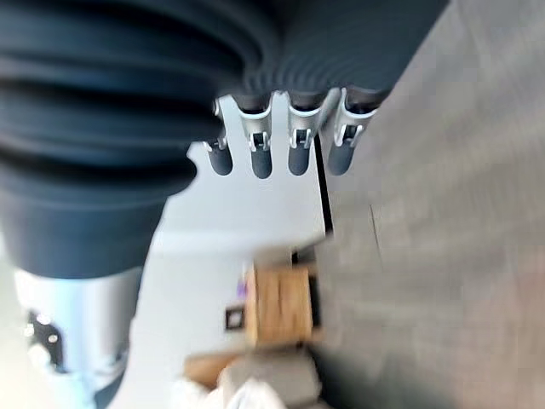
<question>If you measured from the camera, how much farther would the spot at <315, 214> be than the spot at <438, 188>?
A. 50 cm B. 110 cm</question>
<answer>A. 50 cm</answer>
<question>Give me the depth of the spot at <482, 208>.
A. 65 cm B. 97 cm C. 146 cm</question>
<answer>A. 65 cm</answer>
<question>Camera distance of the spot at <442, 101>?
A. 127 cm B. 217 cm C. 74 cm</question>
<answer>C. 74 cm</answer>
